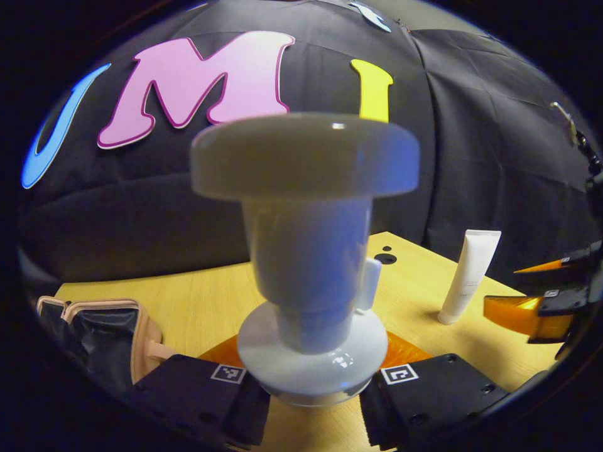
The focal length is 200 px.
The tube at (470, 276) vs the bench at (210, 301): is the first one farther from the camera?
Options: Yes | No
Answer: No
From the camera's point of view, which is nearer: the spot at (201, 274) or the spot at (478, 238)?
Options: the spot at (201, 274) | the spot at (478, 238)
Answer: the spot at (478, 238)
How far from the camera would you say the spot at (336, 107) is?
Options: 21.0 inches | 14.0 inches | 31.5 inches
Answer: 14.0 inches
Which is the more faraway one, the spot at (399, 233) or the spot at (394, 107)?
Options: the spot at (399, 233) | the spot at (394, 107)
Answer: the spot at (399, 233)
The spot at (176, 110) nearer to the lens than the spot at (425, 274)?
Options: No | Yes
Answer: Yes
